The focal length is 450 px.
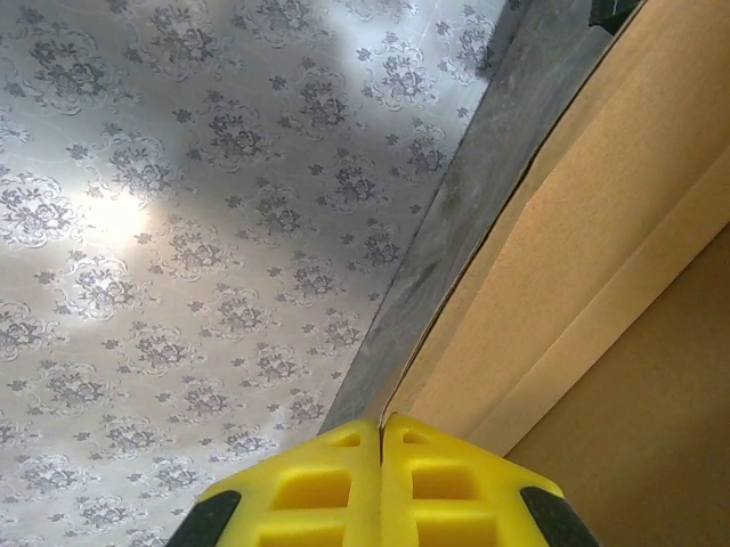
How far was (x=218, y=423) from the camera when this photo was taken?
20.87 inches

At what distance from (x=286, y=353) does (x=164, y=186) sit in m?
0.232

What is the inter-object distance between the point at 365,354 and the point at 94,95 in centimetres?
38.1

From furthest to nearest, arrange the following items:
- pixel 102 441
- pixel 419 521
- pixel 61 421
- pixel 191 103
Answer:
pixel 102 441 → pixel 61 421 → pixel 191 103 → pixel 419 521

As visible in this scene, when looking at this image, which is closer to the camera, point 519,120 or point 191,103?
point 191,103

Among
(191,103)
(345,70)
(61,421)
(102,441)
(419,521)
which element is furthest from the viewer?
(102,441)

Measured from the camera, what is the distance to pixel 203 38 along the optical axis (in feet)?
1.180

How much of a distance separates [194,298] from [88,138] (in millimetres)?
171

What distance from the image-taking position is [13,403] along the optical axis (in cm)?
42.2

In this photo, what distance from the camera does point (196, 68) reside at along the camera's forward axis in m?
0.367

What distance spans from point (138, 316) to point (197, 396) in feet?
0.399

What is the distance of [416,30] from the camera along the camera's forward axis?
427 millimetres

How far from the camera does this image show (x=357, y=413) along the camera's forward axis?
1.770 feet

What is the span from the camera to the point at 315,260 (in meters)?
0.489

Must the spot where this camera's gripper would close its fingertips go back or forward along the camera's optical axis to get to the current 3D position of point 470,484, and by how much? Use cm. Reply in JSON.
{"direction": "back", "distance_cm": 2.4}

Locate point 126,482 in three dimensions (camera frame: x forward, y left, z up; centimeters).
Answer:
(51.2, 28.3, -24.1)

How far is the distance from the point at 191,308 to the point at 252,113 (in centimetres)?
20.2

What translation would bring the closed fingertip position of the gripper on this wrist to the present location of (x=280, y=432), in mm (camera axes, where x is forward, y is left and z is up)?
(483, 118, -169)

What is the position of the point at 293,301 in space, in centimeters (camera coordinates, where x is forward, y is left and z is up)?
(50.1, 8.6, -3.0)

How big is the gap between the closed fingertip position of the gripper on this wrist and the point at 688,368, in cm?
22.3

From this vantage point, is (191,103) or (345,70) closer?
(191,103)

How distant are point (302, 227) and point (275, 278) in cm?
6.3

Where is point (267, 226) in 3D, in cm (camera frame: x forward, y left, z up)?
(45.1, 10.4, 4.8)

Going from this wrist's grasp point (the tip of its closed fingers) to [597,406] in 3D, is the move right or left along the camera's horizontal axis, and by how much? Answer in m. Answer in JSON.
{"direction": "right", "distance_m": 0.125}

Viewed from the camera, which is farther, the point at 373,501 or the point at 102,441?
the point at 102,441

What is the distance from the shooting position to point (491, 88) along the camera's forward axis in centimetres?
47.7

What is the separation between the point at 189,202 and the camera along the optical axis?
0.410m
